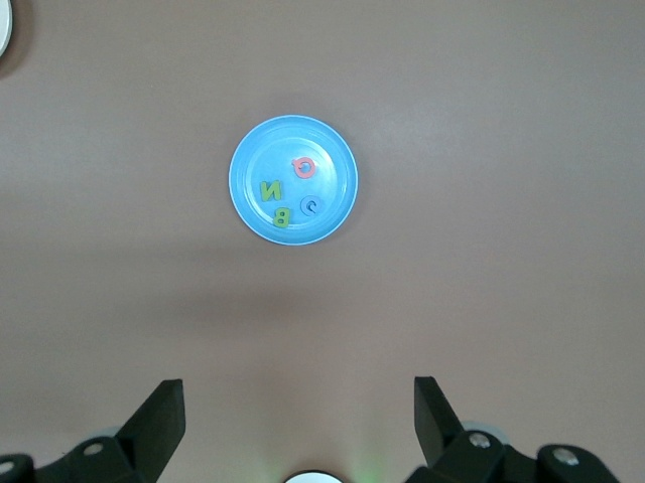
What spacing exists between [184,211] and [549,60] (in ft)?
2.013

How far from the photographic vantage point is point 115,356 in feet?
2.224

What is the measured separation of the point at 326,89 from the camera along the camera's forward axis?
1.965ft

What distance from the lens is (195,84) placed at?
23.69 inches

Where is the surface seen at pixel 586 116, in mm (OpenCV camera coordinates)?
(404, -196, 596)

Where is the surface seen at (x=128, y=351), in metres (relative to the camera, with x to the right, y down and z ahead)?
(-0.342, 0.190, 0.676)

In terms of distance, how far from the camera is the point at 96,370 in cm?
68.3

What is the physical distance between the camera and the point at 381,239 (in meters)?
0.635

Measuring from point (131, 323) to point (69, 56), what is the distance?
0.439m

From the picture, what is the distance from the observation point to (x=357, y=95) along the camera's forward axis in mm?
599

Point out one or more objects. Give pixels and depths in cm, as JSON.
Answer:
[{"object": "blue plate", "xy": [262, 157], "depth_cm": 61.3}]

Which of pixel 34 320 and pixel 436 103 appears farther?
pixel 34 320

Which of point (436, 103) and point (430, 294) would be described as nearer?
point (436, 103)

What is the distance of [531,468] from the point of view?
0.323ft

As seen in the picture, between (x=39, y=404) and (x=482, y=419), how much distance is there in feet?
2.595

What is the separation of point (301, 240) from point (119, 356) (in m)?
0.387

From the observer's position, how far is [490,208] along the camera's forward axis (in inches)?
24.51

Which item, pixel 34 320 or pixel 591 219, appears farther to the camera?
pixel 34 320
